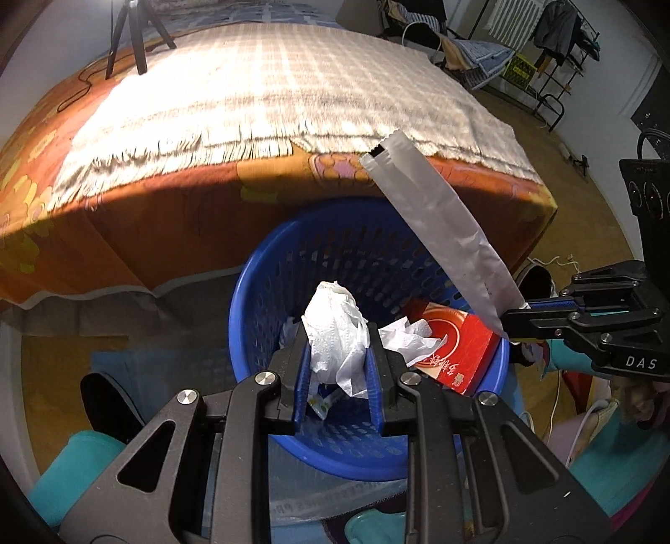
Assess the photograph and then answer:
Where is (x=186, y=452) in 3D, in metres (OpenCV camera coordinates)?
(-0.038, 0.048, 0.044)

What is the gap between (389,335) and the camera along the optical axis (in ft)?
0.428

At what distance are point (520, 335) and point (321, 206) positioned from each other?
0.186 metres

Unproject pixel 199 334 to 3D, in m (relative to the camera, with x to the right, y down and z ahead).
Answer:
(-0.231, 0.118, 0.382)

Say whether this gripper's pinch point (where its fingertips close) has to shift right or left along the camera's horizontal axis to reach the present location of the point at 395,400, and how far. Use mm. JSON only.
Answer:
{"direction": "right", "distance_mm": 19}

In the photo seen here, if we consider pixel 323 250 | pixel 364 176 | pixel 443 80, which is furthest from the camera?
pixel 443 80

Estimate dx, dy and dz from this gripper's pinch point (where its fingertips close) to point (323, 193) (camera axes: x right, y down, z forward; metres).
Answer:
(-0.010, -0.092, 0.070)

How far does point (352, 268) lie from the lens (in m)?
0.350

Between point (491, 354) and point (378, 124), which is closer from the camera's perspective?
point (491, 354)

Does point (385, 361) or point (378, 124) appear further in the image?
point (378, 124)

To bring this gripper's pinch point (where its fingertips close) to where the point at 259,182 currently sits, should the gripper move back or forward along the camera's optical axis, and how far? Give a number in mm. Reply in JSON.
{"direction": "forward", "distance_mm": 43}

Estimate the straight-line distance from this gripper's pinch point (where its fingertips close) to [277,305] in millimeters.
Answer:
177

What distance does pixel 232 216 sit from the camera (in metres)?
0.200

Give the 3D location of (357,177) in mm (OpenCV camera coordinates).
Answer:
(17, -68, 192)

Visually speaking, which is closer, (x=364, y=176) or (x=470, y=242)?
(x=470, y=242)

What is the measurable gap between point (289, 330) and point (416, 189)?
0.308 meters

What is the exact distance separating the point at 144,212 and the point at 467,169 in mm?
312

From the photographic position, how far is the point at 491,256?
0.372ft

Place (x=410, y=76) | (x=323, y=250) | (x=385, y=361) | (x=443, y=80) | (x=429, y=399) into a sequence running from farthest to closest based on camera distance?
(x=443, y=80) → (x=410, y=76) → (x=323, y=250) → (x=385, y=361) → (x=429, y=399)

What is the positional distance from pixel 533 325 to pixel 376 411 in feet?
0.352

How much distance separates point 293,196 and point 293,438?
178 millimetres

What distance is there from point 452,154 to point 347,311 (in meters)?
0.230

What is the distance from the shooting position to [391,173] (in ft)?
0.357

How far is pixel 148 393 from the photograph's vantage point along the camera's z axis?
0.310 m

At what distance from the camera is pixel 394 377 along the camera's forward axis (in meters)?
0.081

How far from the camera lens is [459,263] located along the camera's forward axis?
0.387 feet

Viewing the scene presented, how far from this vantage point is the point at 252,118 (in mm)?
197
